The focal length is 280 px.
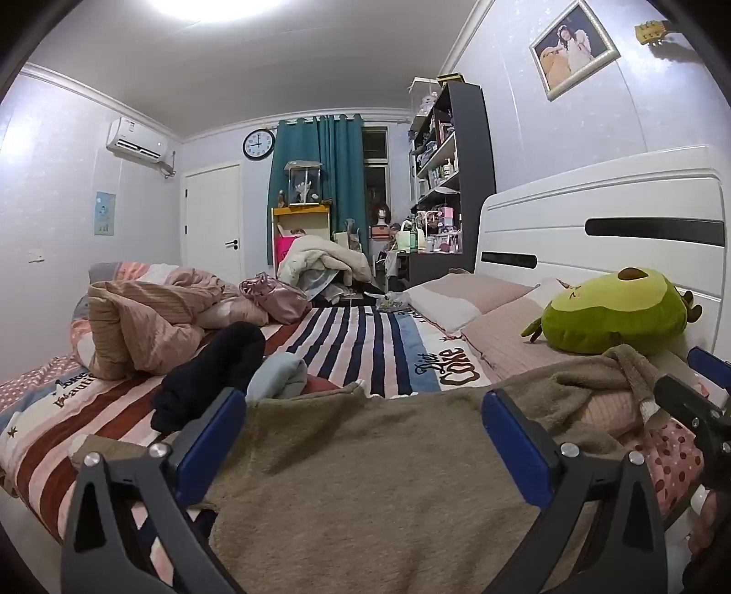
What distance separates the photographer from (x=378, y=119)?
284.1 cm

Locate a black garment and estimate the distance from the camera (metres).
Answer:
(214, 365), 0.418 metres

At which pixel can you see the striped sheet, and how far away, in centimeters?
(346, 338), 99.7 centimeters

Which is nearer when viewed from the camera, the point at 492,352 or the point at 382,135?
the point at 492,352

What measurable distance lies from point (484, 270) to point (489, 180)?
615mm

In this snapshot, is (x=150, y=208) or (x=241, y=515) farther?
(x=150, y=208)

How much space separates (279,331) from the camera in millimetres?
1080

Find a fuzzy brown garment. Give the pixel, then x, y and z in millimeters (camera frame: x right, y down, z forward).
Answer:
(375, 462), at (17, 223, 364)

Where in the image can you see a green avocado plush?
(612, 311)

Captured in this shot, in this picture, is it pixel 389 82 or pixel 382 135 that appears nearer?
pixel 389 82

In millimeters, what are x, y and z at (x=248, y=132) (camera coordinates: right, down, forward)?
(-1462, -2226, 2829)

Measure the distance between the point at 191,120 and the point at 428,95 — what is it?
2757 millimetres

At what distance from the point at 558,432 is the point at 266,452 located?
0.417 meters

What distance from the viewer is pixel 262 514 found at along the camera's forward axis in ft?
0.827

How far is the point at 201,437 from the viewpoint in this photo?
74mm

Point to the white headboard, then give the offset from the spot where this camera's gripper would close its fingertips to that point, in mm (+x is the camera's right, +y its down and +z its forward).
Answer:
[594,214], offset (736, -335, 502)

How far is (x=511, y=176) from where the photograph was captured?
132.4cm

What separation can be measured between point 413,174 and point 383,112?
938 millimetres

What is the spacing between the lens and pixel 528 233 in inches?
40.89

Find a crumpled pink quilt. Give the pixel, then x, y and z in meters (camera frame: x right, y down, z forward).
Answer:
(146, 315), at (-0.590, 0.018, 0.595)

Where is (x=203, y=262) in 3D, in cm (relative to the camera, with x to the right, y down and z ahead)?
(-205.9, -59.6, 314.6)

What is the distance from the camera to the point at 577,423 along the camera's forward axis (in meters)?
0.290

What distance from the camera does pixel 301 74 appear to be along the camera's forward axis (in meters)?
1.991
